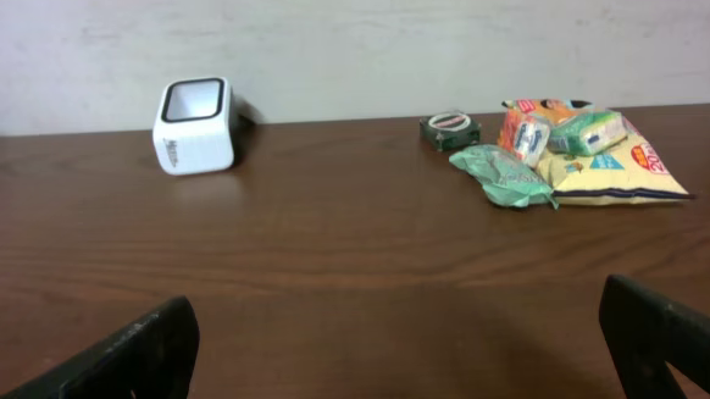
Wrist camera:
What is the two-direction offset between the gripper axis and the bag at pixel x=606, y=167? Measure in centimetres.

Right 20.9 cm, down 7.7 cm

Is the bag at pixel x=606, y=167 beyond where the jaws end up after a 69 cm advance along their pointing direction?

No

